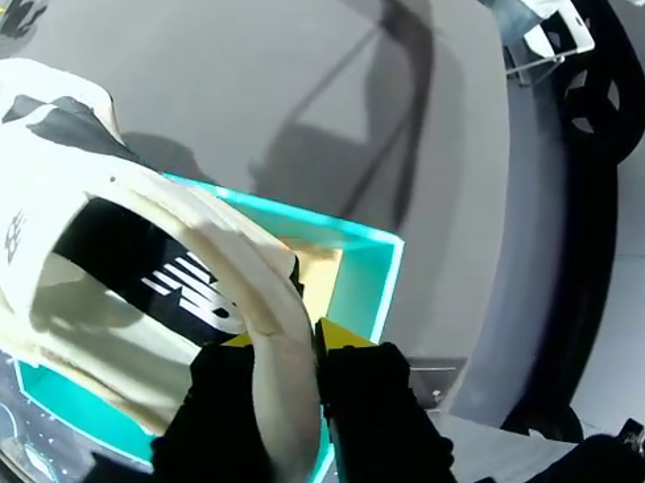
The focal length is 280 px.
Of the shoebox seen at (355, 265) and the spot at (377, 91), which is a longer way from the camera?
The spot at (377, 91)
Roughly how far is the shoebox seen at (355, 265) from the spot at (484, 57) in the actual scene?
501 millimeters
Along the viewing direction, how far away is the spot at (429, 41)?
373 millimeters
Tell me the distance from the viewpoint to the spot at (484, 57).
402 millimeters
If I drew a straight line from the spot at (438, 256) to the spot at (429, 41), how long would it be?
372 millimeters
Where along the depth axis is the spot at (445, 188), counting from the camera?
383 millimeters
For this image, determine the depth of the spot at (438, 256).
386 millimeters
